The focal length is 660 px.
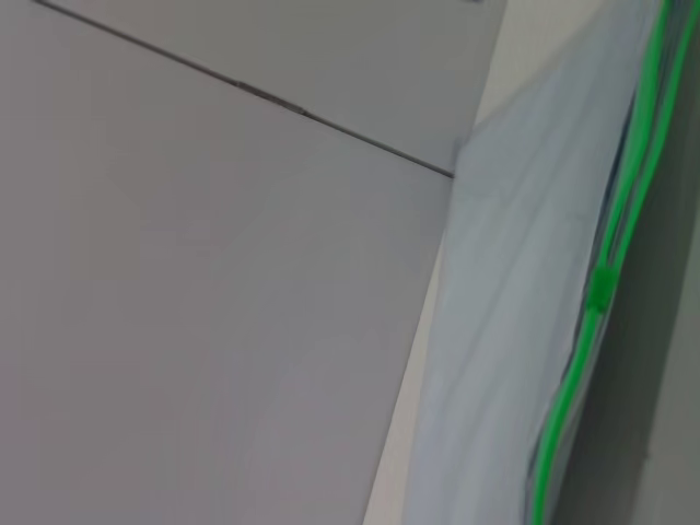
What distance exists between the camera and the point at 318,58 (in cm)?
41.8

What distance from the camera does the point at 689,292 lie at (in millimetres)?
228

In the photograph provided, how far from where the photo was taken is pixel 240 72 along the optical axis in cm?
40.3

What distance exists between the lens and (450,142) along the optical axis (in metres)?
0.439

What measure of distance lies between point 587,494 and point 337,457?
0.187 meters

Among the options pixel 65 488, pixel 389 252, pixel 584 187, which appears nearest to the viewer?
pixel 584 187

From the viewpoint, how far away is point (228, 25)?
403 mm

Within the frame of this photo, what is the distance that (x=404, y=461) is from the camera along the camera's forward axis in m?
0.381

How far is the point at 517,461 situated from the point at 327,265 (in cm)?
17.1

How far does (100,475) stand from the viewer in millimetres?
359

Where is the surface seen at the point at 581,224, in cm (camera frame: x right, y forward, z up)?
(10.6, 29.9, 1.8)

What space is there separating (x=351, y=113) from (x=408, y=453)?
8.25 inches

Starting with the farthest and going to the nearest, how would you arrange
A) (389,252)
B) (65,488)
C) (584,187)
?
1. (389,252)
2. (65,488)
3. (584,187)

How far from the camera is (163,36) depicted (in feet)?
1.286

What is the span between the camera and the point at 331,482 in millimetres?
399

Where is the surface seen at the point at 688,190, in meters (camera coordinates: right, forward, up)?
(0.126, 0.245, 0.027)

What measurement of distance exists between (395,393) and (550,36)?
0.233 meters

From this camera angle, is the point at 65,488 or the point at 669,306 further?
the point at 65,488

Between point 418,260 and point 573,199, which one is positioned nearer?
point 573,199

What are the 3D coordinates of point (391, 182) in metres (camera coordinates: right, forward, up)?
(0.031, 0.425, 0.053)

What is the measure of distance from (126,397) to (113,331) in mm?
37

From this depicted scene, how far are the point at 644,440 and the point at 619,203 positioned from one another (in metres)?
0.101

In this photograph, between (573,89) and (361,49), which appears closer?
(573,89)
